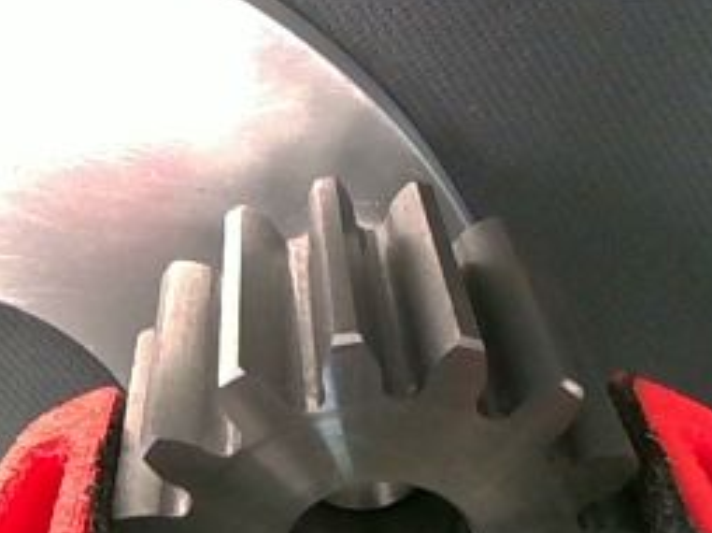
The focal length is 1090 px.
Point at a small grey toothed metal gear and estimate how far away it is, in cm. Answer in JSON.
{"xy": [371, 472], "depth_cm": 7.9}
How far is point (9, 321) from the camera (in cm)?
12.6
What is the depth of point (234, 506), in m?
0.080
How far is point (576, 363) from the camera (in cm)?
8.0
